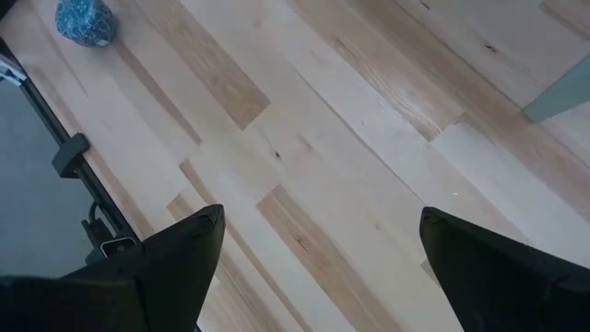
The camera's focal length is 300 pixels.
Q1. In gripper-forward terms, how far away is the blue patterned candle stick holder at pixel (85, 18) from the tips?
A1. 31cm more.

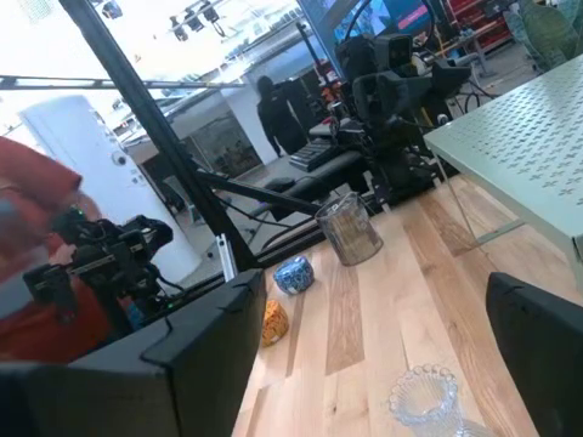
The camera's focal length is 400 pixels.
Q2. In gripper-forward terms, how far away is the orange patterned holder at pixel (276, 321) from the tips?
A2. 35cm more.

